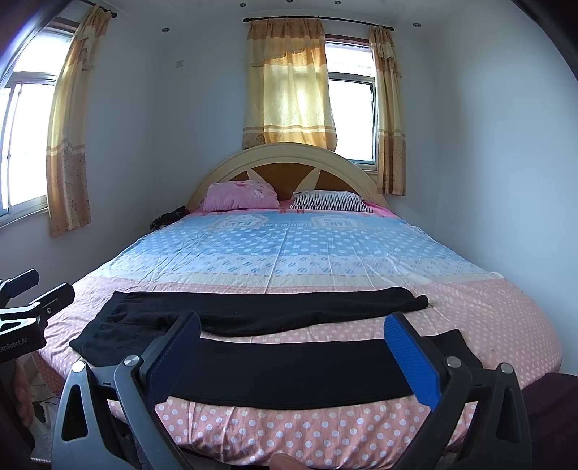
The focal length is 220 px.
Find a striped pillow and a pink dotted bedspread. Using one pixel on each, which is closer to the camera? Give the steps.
Striped pillow: at (318, 199), depth ≈ 170.2 cm
Pink dotted bedspread: at (227, 431), depth ≈ 22.0 cm
Comparison: 22.0 < 170.2
Answer: pink dotted bedspread
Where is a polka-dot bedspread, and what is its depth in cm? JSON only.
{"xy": [235, 252], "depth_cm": 85.2}
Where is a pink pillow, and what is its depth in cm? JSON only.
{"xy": [229, 195], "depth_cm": 159.7}
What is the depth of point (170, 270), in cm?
69.6
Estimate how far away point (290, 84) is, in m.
1.670
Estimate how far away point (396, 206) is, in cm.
201.9
